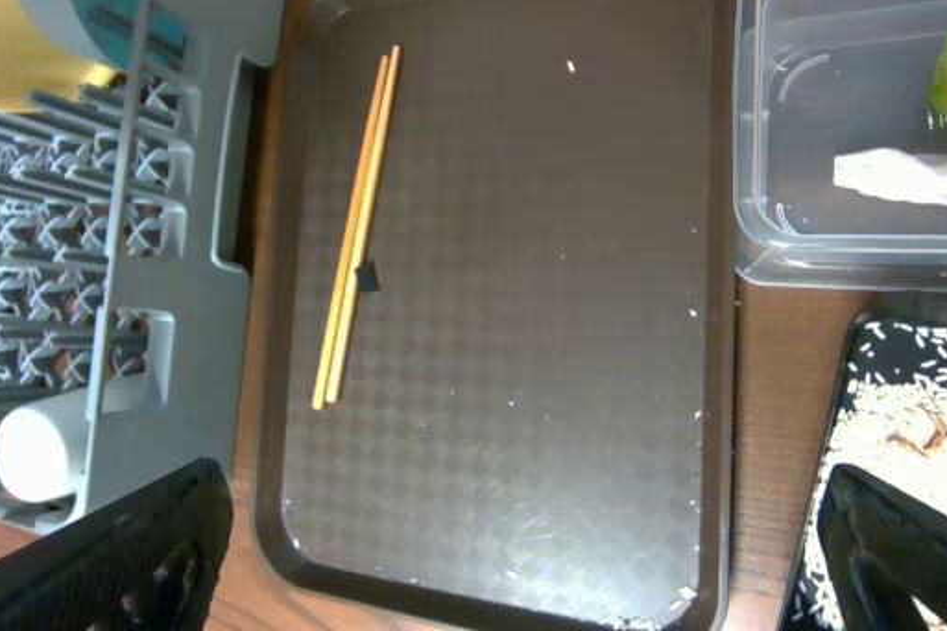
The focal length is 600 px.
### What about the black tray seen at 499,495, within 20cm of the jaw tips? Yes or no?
No

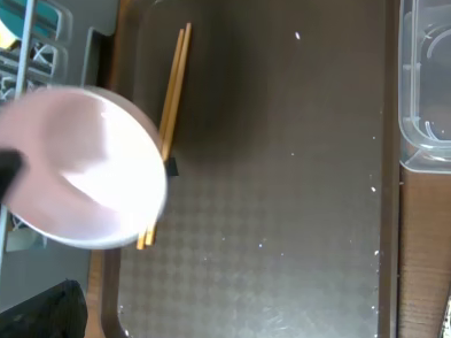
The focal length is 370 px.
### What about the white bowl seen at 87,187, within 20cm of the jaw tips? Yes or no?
No

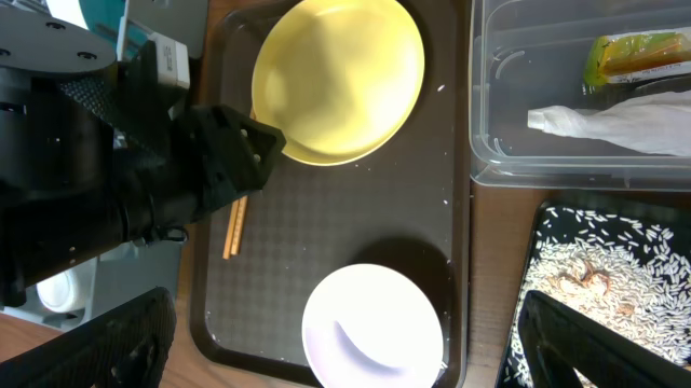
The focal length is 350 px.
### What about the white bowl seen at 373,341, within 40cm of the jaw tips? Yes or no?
Yes

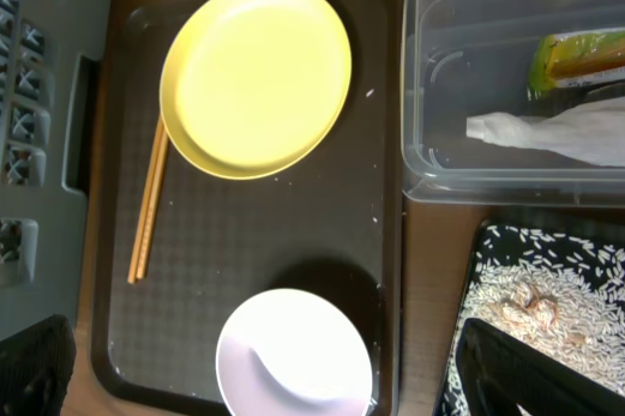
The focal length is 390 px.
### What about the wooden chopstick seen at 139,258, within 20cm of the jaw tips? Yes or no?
No

